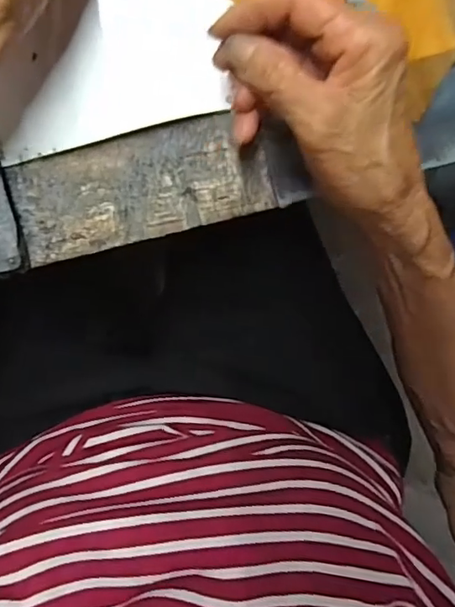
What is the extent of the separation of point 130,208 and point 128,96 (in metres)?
0.061

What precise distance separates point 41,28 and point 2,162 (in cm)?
7.4

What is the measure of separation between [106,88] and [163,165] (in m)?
0.051

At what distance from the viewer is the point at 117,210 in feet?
0.921

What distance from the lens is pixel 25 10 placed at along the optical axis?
198 mm

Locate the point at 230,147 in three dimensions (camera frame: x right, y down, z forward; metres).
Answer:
(0.001, -0.088, 0.287)

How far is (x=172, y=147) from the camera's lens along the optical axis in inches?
11.08

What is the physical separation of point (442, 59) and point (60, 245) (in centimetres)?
23.9

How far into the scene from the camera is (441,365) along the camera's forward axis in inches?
11.96

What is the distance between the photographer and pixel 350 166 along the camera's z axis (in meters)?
0.217

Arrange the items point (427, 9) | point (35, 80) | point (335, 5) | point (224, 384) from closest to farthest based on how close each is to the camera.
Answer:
point (335, 5) → point (35, 80) → point (427, 9) → point (224, 384)

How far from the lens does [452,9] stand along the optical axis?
28.8 centimetres

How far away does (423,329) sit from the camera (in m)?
0.294

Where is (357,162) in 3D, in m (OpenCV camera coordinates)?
(0.053, -0.059, 0.215)

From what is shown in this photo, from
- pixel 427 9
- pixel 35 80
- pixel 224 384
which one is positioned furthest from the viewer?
pixel 224 384

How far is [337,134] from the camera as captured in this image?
0.209 meters

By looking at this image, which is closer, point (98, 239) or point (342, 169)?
point (342, 169)

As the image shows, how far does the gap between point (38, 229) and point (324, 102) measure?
0.533 ft

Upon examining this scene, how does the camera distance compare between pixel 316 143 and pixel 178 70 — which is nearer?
pixel 316 143

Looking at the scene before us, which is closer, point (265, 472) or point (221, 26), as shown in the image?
point (221, 26)

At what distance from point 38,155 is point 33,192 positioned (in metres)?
0.020

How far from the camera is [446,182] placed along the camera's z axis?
3.005ft

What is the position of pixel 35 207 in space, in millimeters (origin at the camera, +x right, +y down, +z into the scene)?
(-104, -53, 273)
